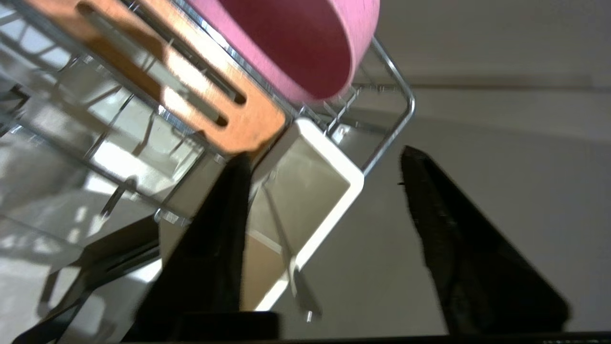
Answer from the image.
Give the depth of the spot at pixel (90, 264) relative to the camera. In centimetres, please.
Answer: It's roughly 63.6 centimetres from the lens.
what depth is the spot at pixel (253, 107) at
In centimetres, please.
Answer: Depth: 18.6 centimetres.
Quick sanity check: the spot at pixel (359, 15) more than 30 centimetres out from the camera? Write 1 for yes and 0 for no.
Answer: 0
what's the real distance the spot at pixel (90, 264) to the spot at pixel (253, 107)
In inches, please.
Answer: roughly 25.7 inches
